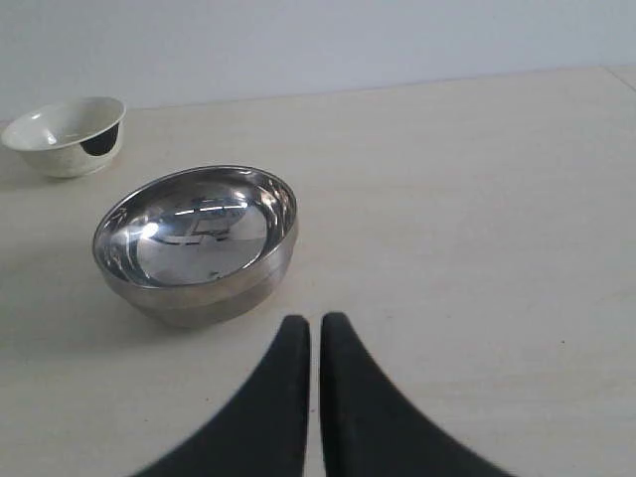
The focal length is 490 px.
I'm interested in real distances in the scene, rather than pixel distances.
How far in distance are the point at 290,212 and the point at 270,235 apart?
21 mm

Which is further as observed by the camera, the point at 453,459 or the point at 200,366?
the point at 200,366

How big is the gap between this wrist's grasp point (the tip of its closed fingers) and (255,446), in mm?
55

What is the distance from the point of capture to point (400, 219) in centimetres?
42.7

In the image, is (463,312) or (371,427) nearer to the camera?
(371,427)

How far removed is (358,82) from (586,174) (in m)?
0.32

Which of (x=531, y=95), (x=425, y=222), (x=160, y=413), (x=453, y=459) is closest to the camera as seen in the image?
(x=453, y=459)

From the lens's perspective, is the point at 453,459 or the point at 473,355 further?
the point at 473,355

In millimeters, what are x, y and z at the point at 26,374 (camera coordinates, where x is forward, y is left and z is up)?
(327, 192, -103)

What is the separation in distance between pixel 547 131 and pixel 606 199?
0.13 m

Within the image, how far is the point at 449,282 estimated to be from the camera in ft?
1.18

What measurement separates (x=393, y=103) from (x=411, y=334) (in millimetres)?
367

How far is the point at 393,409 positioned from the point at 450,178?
0.42m

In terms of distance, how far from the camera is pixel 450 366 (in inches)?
11.99

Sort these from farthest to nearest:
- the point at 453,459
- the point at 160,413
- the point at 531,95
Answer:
the point at 531,95 → the point at 160,413 → the point at 453,459

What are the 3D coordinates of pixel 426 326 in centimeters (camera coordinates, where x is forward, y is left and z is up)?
(33.1, -7.4, -7.3)

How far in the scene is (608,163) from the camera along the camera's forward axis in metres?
0.47

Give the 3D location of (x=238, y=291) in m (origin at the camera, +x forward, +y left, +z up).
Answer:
(0.300, 0.048, -0.045)

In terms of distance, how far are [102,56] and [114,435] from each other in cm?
49.7

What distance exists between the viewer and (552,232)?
39.7 cm

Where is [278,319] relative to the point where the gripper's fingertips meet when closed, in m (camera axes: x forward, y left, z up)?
(0.227, 0.026, -0.040)

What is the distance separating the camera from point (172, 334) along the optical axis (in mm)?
344

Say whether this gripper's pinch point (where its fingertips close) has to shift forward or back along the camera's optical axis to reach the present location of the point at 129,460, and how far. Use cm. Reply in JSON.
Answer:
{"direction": "forward", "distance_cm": 15.4}

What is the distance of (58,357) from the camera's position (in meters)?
0.34

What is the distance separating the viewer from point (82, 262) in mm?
414

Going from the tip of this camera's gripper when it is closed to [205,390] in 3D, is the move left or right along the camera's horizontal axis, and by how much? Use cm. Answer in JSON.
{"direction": "left", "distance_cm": 6.9}

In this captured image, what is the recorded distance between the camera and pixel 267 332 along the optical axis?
0.34 m
